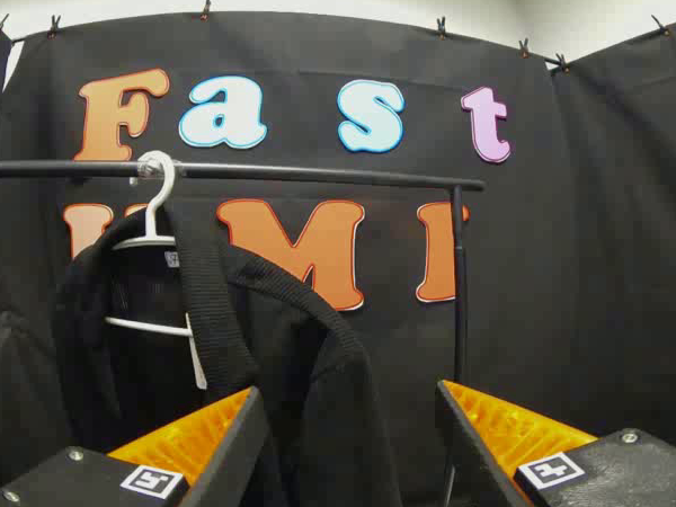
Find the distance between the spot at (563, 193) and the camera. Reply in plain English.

Close to 1148 millimetres.

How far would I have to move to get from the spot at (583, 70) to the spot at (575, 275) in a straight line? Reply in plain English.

About 983 millimetres, straight-line.

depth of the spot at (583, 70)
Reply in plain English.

1053 millimetres from the camera.

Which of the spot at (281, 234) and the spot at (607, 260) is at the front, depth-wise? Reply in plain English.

The spot at (281, 234), I think.

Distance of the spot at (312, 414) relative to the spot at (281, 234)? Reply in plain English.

Just about 698 millimetres.

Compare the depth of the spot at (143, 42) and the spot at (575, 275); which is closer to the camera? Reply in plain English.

The spot at (143, 42) is nearer.

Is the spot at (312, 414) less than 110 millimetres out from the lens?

No

